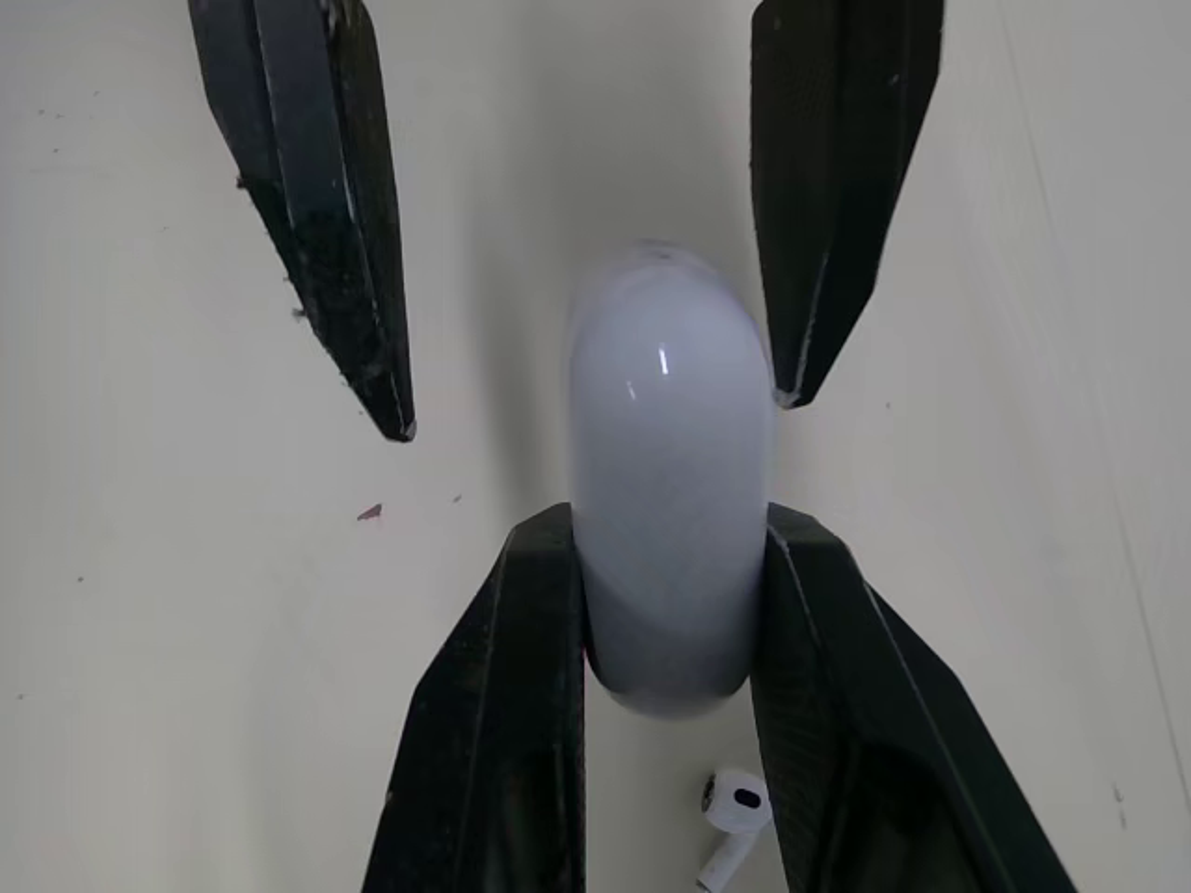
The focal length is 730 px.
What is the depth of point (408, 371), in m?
0.08
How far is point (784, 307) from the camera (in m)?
0.09
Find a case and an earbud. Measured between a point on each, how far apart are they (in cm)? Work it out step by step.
Case: pixel (670, 466), depth ~ 6.8 cm
Earbud: pixel (732, 819), depth ~ 15.6 cm
Difference across the image ~ 8.2 cm
Depth difference = 15.6 - 6.8 = 8.8 cm
Distance = sqrt(difference across the image**2 + depth difference**2) = sqrt(8.2**2 + 8.8**2) = 12.0 cm
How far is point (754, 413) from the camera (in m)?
0.07
